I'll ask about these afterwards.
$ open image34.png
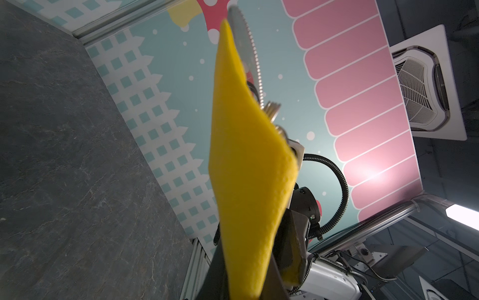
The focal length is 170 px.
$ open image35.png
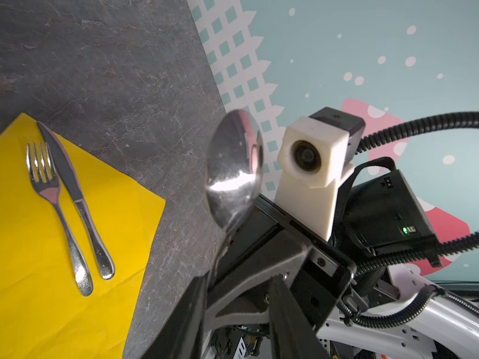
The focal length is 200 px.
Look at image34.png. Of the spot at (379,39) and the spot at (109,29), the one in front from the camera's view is the spot at (109,29).
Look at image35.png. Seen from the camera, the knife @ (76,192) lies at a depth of 23.8 cm.
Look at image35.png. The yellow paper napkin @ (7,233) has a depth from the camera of 18.8 cm.
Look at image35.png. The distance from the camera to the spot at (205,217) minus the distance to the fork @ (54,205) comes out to 21.3 cm.
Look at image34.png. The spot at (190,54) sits 56.0 cm from the camera.
